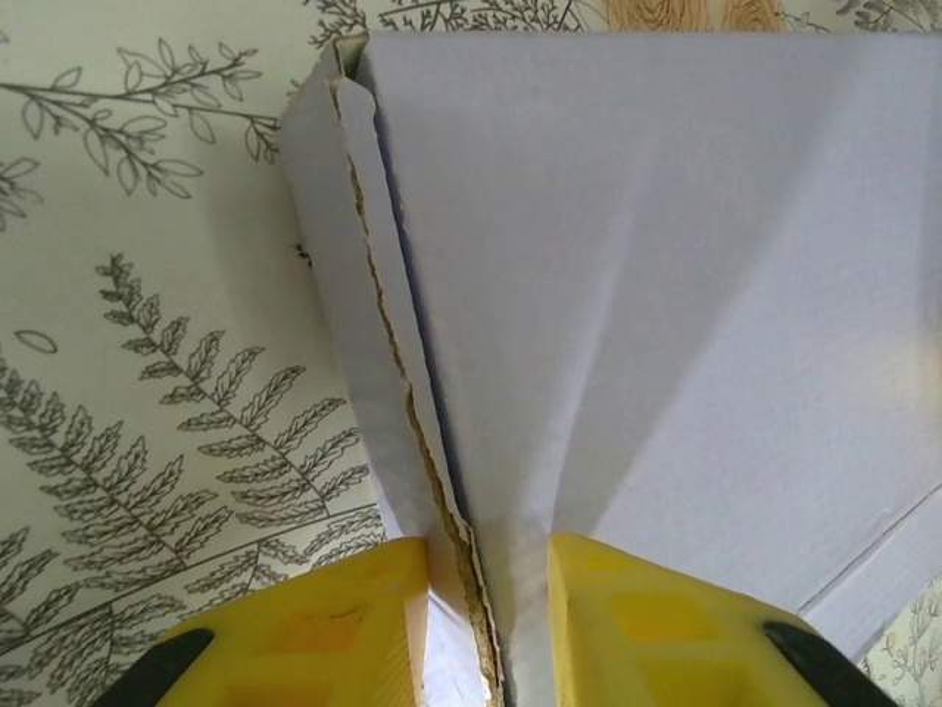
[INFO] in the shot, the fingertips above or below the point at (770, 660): above
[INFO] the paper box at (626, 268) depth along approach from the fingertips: 3.3 cm
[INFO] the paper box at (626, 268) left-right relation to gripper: right
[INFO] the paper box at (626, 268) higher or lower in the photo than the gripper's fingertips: higher
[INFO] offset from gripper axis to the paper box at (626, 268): 2.6 cm right; 4.0 cm up
